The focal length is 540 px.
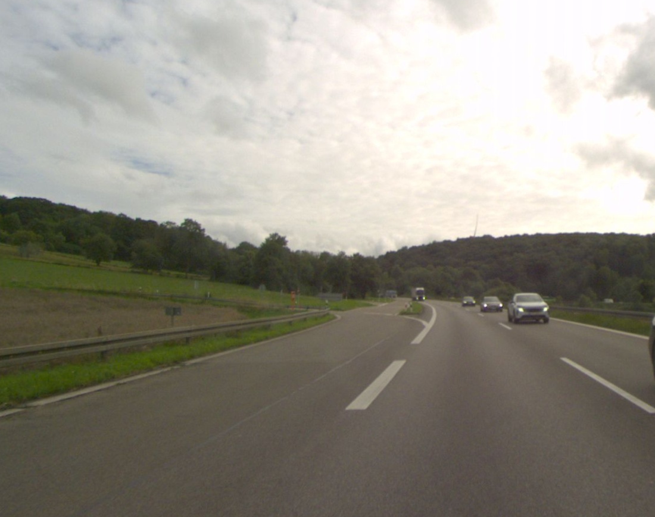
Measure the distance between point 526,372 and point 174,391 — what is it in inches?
271

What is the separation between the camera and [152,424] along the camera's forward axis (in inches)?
323

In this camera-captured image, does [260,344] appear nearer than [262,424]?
No

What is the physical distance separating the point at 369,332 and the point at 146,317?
22251 millimetres

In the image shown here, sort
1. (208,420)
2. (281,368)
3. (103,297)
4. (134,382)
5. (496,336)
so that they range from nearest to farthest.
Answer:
(208,420) → (134,382) → (281,368) → (496,336) → (103,297)

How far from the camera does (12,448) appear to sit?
726cm

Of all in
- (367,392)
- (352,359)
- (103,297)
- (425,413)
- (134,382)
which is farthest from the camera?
(103,297)

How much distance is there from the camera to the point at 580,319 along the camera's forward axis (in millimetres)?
26598

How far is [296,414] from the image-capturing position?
8206 millimetres

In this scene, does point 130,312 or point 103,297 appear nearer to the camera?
point 130,312

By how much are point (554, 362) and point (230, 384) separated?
7.17 metres

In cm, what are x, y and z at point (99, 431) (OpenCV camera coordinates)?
(-282, 230, 794)

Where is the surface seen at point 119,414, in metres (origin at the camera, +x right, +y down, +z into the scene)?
(-2.92, 2.37, 9.01)

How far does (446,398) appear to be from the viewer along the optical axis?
8.55 metres

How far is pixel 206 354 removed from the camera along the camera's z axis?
16.2m

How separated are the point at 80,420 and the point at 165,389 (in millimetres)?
2424

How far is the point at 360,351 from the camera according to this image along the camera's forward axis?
55.4ft

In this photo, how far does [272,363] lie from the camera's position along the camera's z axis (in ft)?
48.5

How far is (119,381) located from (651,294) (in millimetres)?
10428

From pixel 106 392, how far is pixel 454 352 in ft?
28.6

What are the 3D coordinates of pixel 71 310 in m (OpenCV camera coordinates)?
(-18.98, 4.34, 49.16)

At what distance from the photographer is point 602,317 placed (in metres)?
23.3

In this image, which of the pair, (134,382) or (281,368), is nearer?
(134,382)
